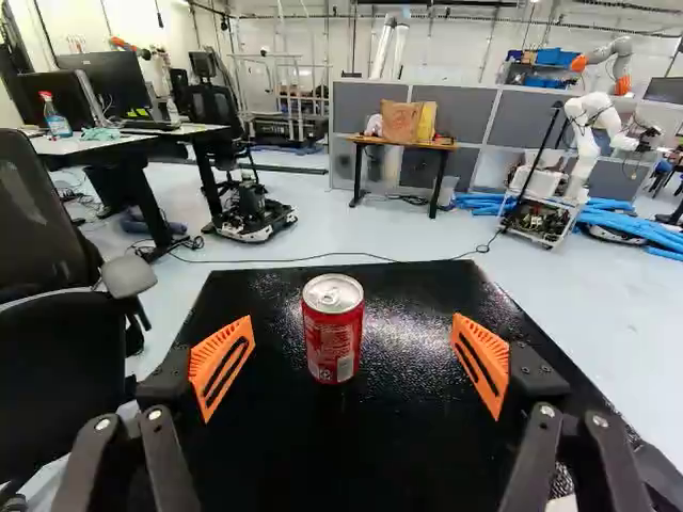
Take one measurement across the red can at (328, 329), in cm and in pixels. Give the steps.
True span: about 5.2 cm
Edges: (303, 329), (362, 329)
Span in the image = 362 - 303 = 59 px
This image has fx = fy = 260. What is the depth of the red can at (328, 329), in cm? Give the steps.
Distance from the camera = focal length * true span / span in the image = 260 * 5.2 / 59 = 22.9 cm
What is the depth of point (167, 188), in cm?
311.0
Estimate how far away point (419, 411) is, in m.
0.24
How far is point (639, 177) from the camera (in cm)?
265.0
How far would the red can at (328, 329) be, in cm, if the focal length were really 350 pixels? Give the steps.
Distance from the camera = focal length * true span / span in the image = 350 * 5.2 / 59 = 30.8 cm
